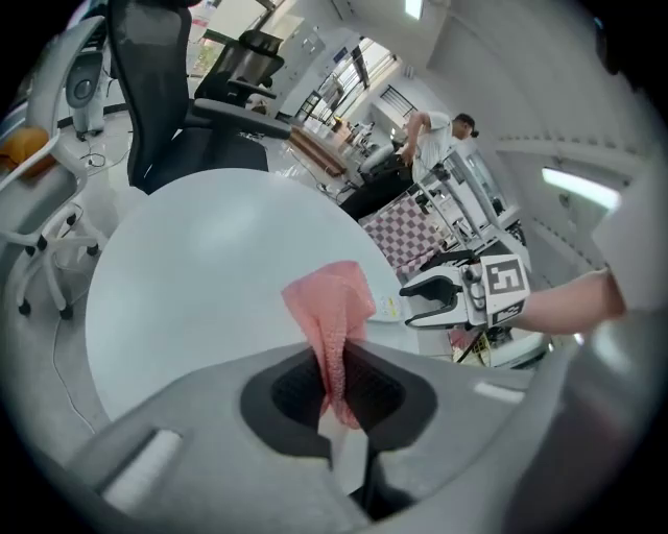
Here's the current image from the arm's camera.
[request] Say how much deeper pixel (304, 143) sits than pixel (430, 313).
[reply] 2267 mm
[request] Say how much deeper pixel (397, 202) sits than pixel (233, 160).
[reply] 881 mm
[request] Say how much deeper pixel (433, 294) sits than pixel (213, 223).
[reply] 126 mm
[request] Taking depth into account, what's the distance between pixel (397, 202) and pixel (433, 294)?
[reply] 1402 mm
[request] Looking at this photo, what's the depth of pixel (405, 196)?
[reply] 1403 mm
